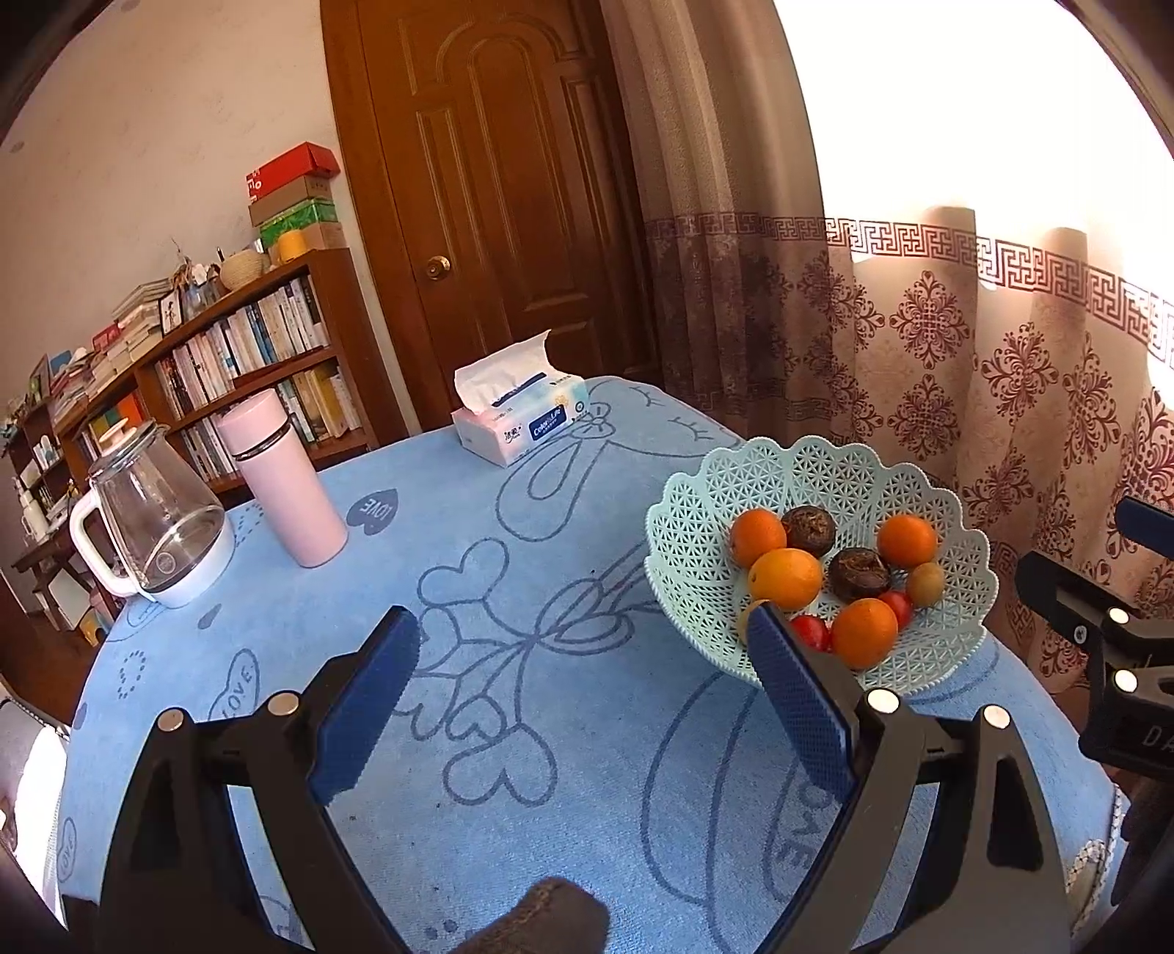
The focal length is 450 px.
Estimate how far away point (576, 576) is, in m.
0.31
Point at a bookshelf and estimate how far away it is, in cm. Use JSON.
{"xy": [323, 273], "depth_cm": 92.4}
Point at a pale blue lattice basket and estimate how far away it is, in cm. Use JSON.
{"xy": [690, 571], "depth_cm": 26.4}
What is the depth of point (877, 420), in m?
0.58
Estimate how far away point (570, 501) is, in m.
0.38
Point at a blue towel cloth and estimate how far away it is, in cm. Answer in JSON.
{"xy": [560, 733], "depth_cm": 21.2}
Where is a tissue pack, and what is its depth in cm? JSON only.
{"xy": [519, 402], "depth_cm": 45.1}
